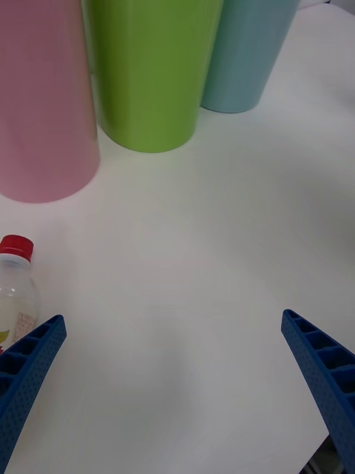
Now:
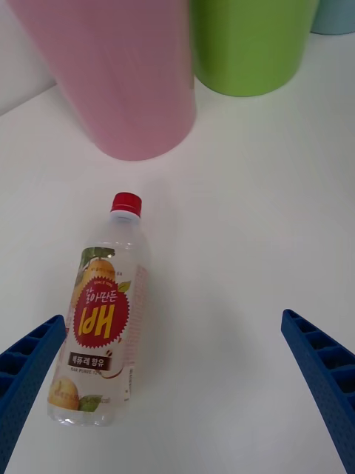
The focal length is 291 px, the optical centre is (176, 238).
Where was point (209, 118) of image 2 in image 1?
[112, 167]
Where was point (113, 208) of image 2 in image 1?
[0, 251]
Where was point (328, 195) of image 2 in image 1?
[214, 243]
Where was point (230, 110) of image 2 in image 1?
[132, 162]
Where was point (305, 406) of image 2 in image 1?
[188, 449]
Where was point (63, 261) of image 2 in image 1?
out of view
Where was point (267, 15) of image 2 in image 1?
[160, 88]
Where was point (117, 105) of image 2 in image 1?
[12, 148]
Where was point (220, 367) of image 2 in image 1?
[106, 419]
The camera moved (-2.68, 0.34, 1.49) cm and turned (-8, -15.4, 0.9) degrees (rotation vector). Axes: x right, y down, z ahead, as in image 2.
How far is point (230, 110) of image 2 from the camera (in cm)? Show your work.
In image 1: (132, 162)
Lens distortion: small
With the camera's turn undone = (132, 162) rotated by (8, 15.4, -0.9) degrees = (209, 117)
Disparity in x = 209 - 230 = -21 px
Pixels from centre = 209 - 176 = 33 px
Depth = (focal length × move right - pixels from centre × move ahead) / disparity = (291 × (-2.68) - 33 × 1.49) / (-21) = (-779.88 - 49.17) / (-21) = -829.05 / (-21) = 39.5 cm
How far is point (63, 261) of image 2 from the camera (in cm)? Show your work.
In image 1: out of view, so can't triangulate
Depth ≈ 33.4 cm
